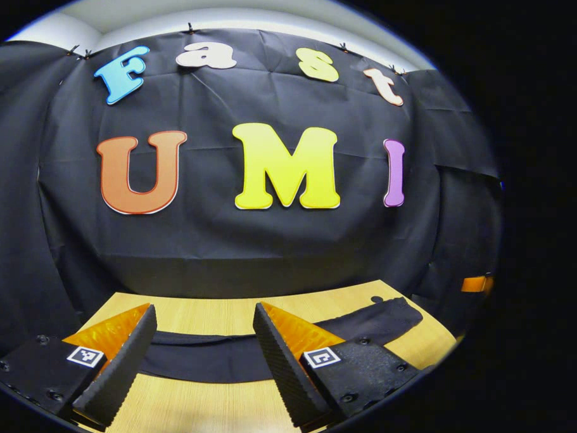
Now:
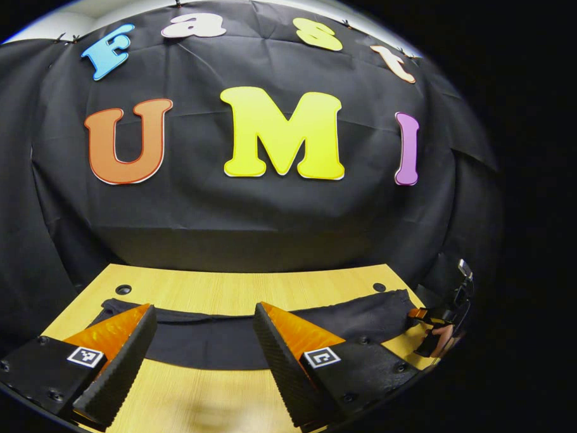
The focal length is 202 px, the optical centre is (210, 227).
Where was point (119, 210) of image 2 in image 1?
[130, 238]
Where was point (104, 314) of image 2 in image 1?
hidden
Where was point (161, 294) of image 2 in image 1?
[173, 319]
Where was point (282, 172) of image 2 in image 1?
[286, 203]
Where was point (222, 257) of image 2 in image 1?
[231, 283]
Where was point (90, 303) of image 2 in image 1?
hidden
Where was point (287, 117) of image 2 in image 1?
[290, 152]
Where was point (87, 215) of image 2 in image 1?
[94, 242]
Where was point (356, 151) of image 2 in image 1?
[350, 180]
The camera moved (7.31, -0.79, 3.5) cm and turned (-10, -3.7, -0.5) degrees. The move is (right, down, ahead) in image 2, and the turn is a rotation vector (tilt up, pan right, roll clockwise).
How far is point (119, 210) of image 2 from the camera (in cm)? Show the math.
In image 1: (130, 238)
Lens distortion: too large to triangulate
Depth by eye ≈ 60.8 cm
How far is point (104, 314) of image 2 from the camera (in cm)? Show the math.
In image 1: hidden, so can't triangulate
Depth by eye ≈ 43.8 cm
